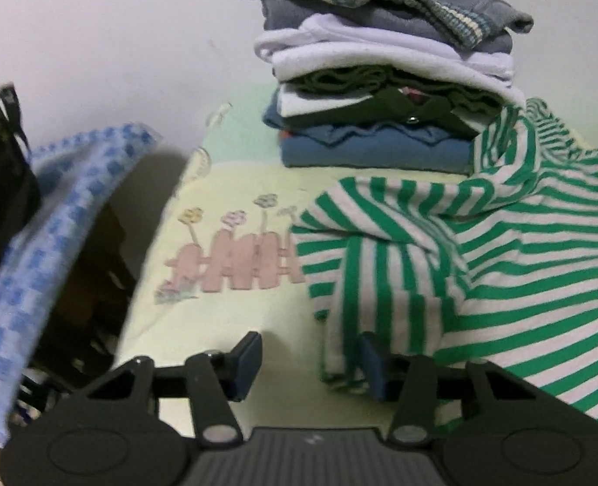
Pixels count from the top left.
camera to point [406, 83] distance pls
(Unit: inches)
8.7 inches
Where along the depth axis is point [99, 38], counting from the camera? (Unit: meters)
0.350 meters
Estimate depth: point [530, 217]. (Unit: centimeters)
21.1 centimeters
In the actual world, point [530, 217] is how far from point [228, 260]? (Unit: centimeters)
23.7 centimeters
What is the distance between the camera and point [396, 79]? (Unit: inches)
8.6 inches
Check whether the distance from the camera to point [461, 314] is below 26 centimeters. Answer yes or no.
yes
